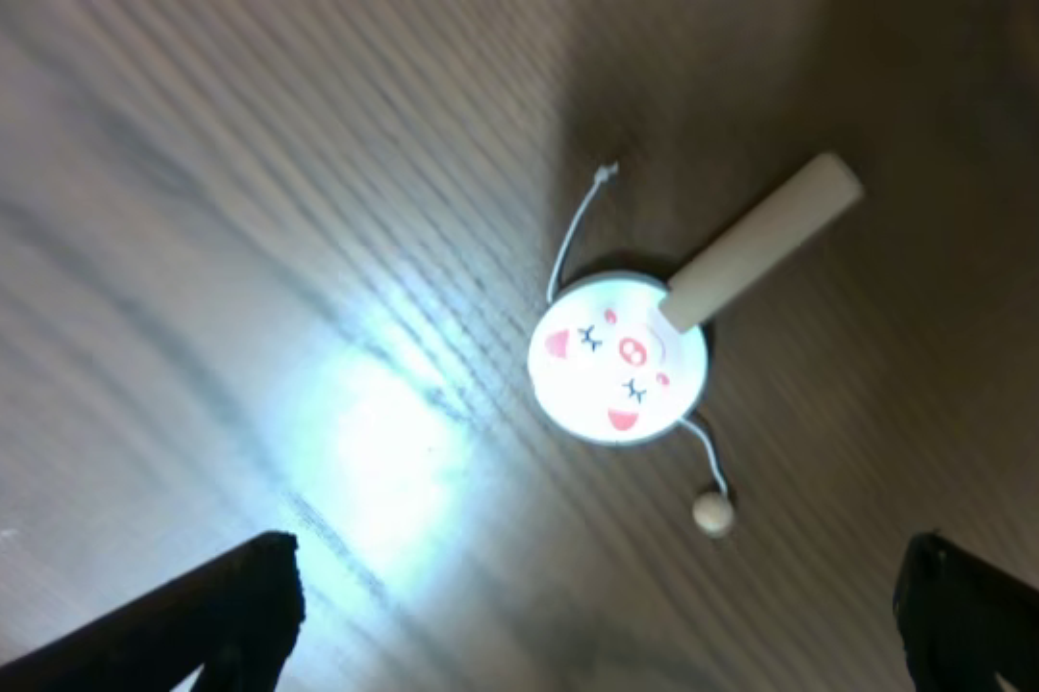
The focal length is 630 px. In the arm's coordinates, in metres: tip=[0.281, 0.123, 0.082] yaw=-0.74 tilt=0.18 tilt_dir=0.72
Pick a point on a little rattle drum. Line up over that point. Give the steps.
Little rattle drum: at (616, 345)
Going straight down, the gripper lands at: (580, 383)
Offset right in the image ≈ 0.010 m
Offset up in the image ≈ 0.012 m
Image right, in the arm's axes = (cos(yaw), sin(yaw)) = (cos(-0.74), sin(-0.74)) = (0.738, -0.674)
Image up, in the arm's axes = (-sin(yaw), cos(yaw)) = (0.674, 0.738)
Move = offset right × image right + offset up × image up = 0.010 × (0.738, -0.674) + 0.012 × (0.674, 0.738) = (0.015, 0.002) m
New position = tip + move = (0.281, 0.123) + (0.015, 0.002) = (0.296, 0.125) m
Distance to move = √(0.015² + 0.002²) = 0.015 m
Lined up to begin with (within 0.02 m)? 0.015 < 0.02, so yes
